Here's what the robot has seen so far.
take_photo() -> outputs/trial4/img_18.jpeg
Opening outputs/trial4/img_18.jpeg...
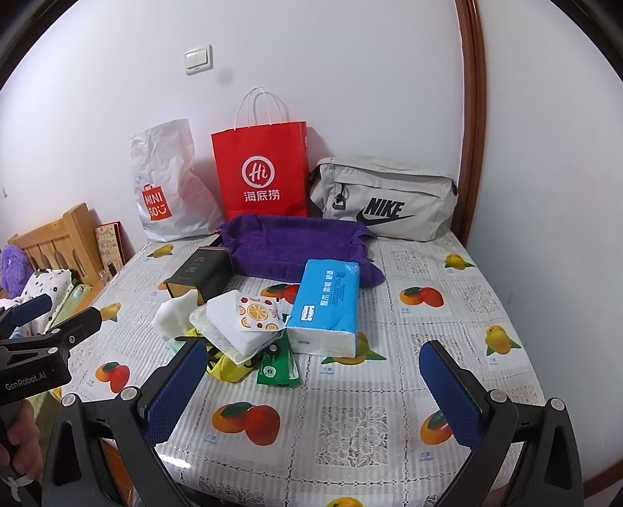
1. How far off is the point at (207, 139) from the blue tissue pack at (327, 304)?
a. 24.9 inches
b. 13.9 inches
a.
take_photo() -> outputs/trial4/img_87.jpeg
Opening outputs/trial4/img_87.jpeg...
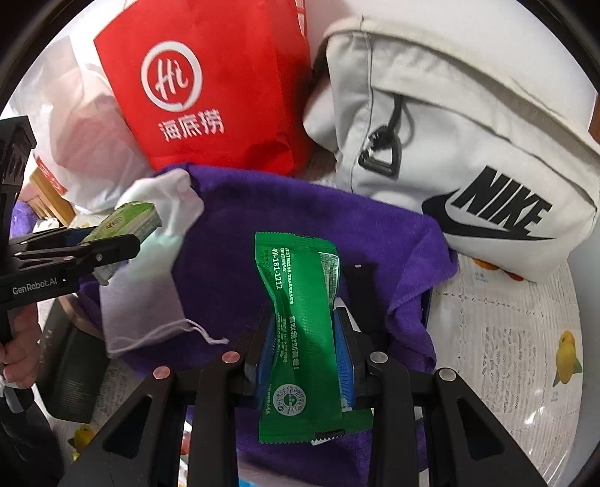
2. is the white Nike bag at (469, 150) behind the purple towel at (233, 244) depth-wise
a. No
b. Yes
a.
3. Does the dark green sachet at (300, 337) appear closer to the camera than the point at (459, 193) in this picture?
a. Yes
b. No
a.
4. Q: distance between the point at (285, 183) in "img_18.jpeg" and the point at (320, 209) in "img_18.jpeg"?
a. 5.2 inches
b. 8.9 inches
a.
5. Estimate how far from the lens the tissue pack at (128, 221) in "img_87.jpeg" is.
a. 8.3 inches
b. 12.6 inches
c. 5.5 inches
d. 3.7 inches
c.
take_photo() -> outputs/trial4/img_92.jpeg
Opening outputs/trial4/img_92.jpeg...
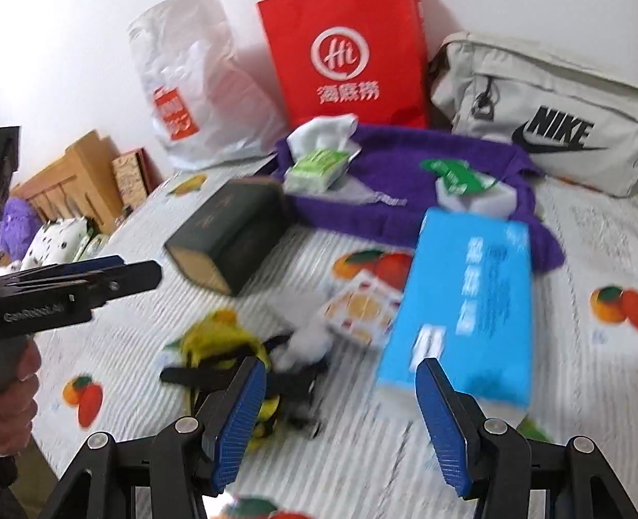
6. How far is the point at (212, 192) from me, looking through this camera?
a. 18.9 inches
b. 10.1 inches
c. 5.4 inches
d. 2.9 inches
a.
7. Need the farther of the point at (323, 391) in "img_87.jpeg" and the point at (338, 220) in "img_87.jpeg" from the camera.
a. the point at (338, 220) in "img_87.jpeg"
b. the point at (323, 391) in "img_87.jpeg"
a.
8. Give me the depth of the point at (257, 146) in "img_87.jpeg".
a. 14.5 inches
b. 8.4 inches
b.
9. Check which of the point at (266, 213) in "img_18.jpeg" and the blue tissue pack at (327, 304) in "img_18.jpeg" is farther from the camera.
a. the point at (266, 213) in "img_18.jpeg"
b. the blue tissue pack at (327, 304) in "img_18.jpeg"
a.
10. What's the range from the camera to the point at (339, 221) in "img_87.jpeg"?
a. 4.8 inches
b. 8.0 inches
b.
